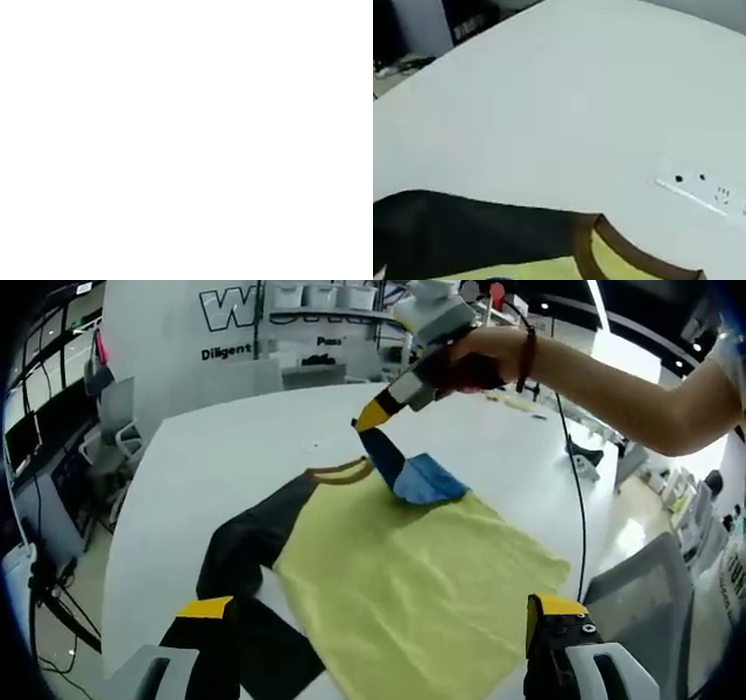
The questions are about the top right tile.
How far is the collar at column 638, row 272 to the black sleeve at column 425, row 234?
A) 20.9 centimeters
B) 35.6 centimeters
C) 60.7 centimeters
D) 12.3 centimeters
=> A) 20.9 centimeters
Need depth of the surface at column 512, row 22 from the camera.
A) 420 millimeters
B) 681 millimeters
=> B) 681 millimeters
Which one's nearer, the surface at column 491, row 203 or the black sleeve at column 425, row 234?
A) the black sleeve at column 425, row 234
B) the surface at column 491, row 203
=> A) the black sleeve at column 425, row 234
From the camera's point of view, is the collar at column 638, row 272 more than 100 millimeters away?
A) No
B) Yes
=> B) Yes
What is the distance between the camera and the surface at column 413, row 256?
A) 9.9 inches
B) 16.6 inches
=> A) 9.9 inches
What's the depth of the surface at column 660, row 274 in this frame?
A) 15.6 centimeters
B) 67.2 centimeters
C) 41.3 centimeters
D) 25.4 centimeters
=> D) 25.4 centimeters
